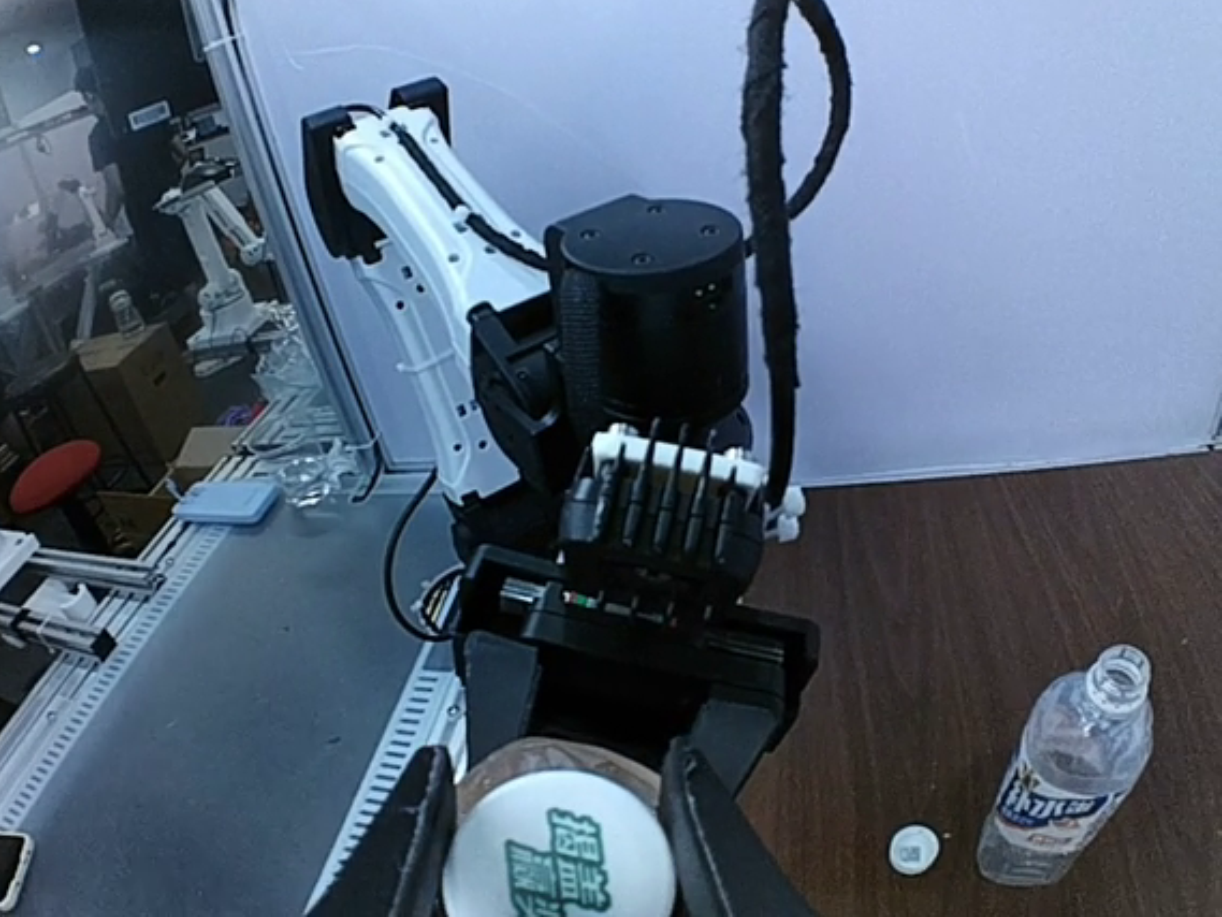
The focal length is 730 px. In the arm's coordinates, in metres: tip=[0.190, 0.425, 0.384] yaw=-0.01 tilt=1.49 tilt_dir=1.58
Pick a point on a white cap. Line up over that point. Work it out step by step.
White cap: at (565, 840)
Where the gripper would land: (557, 786)
Offset right in the image ≈ 0.003 m
Offset up in the image ≈ -0.013 m
Image right, in the arm's axes = (cos(yaw), sin(yaw)) = (cos(-0.01), sin(-0.01)) = (1.000, -0.010)
Image up, in the arm's axes = (-sin(yaw), cos(yaw)) = (0.010, 1.000)
Move = offset right * image right + offset up * image up = 0.003 * (1.000, -0.010) + (-0.013) * (0.010, 1.000) = (0.003, -0.013) m
Target = tip + move = (0.190, 0.425) + (0.003, -0.013) = (0.193, 0.412) m
Distance to move = sqrt(0.003^2 + (-0.013)^2) = 0.013 m
Lined up before the move (within 0.02 m)? 0.013 < 0.02, so yes
